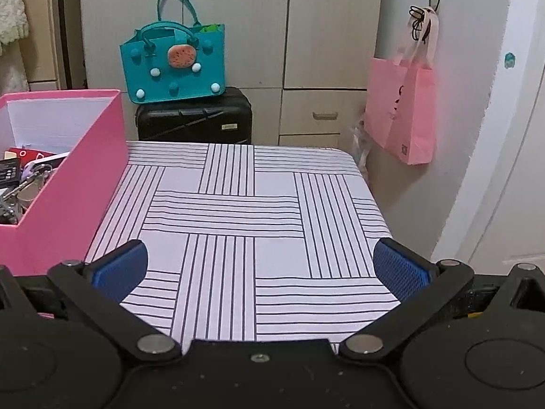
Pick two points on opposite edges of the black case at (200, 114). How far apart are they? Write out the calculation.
True size ~ 35.7 cm
Edges: (136, 112), (252, 116)
Size in pixels = sqrt((252 - 136)**2 + (116 - 112)**2) = 116 px
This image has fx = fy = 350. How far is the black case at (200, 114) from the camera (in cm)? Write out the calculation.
Depth = focal length * true size / size in pixels = 350 * 35.7 / 116 = 107.7 cm
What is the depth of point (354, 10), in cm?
116.2
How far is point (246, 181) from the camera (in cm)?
48.0
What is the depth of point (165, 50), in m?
0.963
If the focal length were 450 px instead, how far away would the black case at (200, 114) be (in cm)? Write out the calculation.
Depth = focal length * true size / size in pixels = 450 * 35.7 / 116 = 138.5 cm
